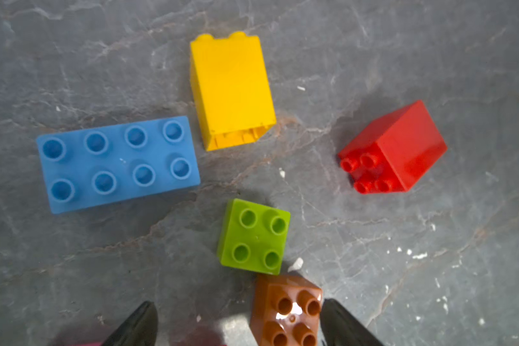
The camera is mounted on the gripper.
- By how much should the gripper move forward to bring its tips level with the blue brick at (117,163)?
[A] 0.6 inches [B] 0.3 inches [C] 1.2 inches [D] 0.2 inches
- C
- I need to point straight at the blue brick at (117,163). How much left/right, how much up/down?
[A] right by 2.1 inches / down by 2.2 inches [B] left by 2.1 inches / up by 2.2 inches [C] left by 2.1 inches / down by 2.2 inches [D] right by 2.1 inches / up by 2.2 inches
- B
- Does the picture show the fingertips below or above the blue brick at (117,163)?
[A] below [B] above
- A
